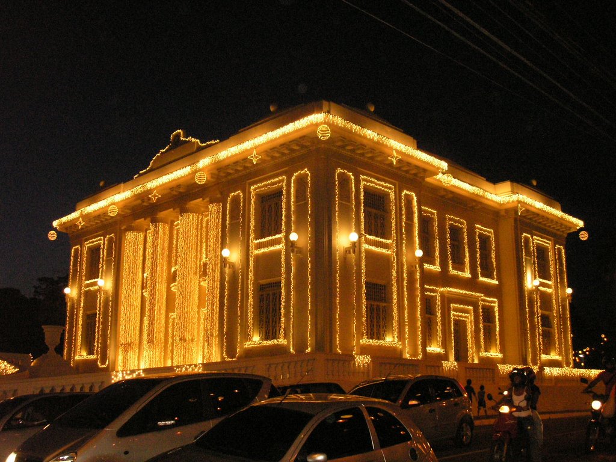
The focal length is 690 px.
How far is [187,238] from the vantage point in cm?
2895

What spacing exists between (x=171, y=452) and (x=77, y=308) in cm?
3064

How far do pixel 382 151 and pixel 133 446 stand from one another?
18.6 m

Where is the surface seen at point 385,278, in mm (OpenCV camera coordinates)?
(2840, 1735, 25500)

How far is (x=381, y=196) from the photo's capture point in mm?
26234

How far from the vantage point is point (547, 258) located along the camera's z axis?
36.5 m

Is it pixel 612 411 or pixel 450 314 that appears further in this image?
pixel 450 314

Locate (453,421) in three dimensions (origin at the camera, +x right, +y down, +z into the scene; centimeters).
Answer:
(320, 421, 1530)

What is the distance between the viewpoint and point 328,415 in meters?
6.83

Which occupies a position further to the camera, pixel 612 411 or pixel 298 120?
pixel 298 120

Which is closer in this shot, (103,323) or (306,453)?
(306,453)

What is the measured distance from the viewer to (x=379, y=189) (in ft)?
85.3

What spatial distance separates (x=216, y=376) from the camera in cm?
946

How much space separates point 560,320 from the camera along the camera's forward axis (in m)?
36.0

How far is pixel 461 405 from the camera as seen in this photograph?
51.7ft

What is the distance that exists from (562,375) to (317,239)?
1706 centimetres

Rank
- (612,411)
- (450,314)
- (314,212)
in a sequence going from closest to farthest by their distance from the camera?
(612,411) < (314,212) < (450,314)

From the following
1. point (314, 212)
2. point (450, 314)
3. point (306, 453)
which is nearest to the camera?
point (306, 453)

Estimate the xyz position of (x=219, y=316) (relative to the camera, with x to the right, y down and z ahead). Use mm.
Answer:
(-3395, 3280, 26562)

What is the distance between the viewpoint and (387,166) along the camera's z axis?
2616cm

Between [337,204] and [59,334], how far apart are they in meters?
16.4

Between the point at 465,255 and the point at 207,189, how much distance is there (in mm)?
12239

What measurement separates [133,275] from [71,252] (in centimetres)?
700
